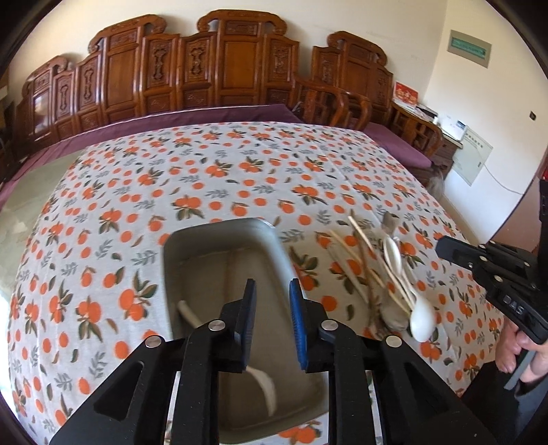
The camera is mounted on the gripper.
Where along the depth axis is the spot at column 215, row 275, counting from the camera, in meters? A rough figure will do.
0.24 m
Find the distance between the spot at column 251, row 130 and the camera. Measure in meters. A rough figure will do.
0.54 m
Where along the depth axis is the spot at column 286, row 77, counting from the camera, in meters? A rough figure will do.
1.02 m
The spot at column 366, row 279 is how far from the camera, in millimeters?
266 mm
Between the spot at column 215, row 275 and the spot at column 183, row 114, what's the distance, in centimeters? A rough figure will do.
101 cm
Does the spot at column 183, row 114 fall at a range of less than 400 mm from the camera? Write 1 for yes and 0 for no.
0
